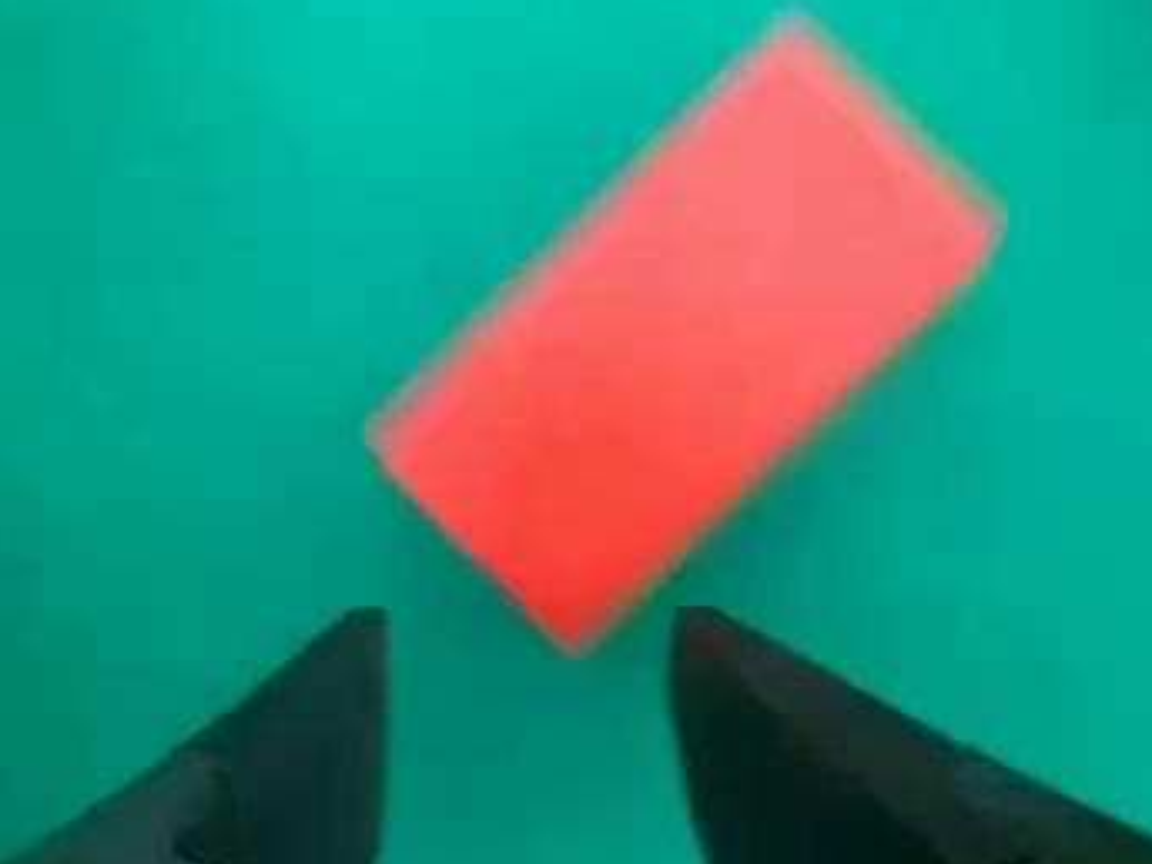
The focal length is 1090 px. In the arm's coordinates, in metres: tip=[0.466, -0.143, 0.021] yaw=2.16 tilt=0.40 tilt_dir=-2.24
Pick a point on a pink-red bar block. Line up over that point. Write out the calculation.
Pink-red bar block: at (788, 236)
Going straight down, the gripper lands at: (526, 635)
Offset right in the image ~ 0.023 m
Offset up in the image ~ 0.038 m
Image right, in the arm's axes = (cos(yaw), sin(yaw)) = (cos(2.16), sin(2.16)) = (-0.556, 0.831)
Image up, in the arm's axes = (-sin(yaw), cos(yaw)) = (-0.831, -0.556)
Move = offset right * image right + offset up * image up = 0.023 * (-0.556, 0.831) + 0.038 * (-0.831, -0.556) = (-0.044, -0.002) m
Target = tip + move = (0.466, -0.143) + (-0.044, -0.002) = (0.422, -0.145) m
Distance to move = sqrt((-0.044)**2 + (-0.002)**2) = 0.044 m
Lined up before the move (within 0.02 m)? 0.044 >= 0.02, so no
